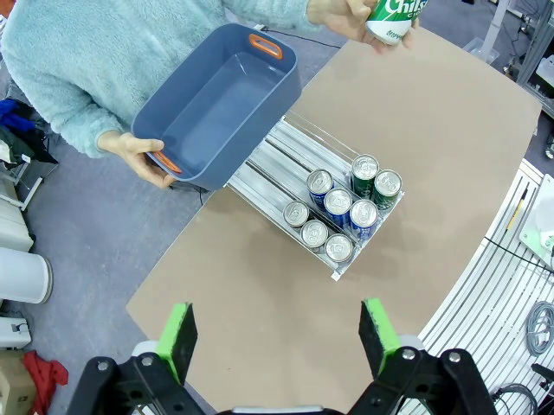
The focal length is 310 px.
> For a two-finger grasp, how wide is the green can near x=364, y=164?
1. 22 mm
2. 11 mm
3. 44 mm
3.
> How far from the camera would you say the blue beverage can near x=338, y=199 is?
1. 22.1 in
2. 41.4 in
1.
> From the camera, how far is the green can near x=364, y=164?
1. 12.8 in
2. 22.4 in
2.
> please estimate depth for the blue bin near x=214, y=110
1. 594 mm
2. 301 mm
1.
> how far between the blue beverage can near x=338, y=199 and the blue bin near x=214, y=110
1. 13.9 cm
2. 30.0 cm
2.
